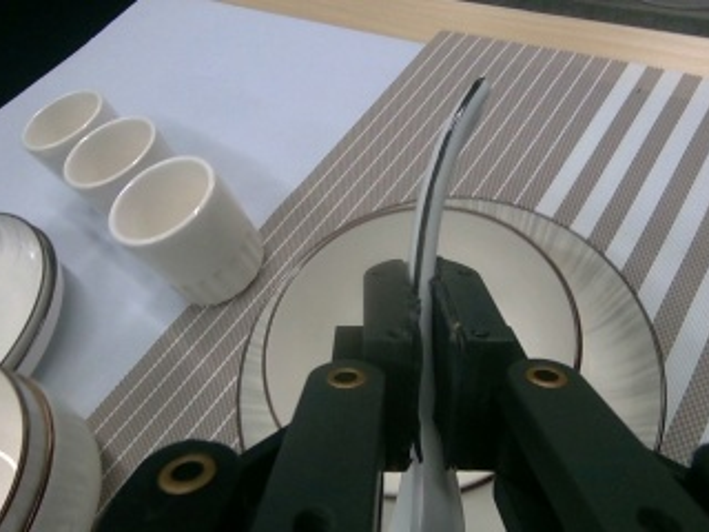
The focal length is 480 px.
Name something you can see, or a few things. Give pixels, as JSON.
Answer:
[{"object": "thin white spoon", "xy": [435, 193]}]

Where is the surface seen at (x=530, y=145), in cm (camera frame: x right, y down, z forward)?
(11.3, -7.7, 30.3)

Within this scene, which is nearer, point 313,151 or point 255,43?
point 313,151

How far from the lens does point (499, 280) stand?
0.652 feet

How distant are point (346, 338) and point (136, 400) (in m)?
0.232

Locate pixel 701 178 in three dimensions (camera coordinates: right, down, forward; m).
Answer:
(0.192, -0.049, 0.258)

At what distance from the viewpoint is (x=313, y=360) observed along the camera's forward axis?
0.660 feet

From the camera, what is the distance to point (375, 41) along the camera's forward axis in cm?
41.3

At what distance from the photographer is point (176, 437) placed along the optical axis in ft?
0.846

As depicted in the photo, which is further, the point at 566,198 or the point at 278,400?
the point at 566,198

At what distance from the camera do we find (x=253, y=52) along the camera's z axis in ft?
1.500

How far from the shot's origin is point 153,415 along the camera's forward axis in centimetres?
26.9

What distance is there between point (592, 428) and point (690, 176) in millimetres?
264

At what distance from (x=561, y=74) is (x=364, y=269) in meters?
0.228

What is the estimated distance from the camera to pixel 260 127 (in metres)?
0.389

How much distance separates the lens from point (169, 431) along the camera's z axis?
261 mm

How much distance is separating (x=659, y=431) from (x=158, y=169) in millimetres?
273

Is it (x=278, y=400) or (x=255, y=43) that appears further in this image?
(x=255, y=43)
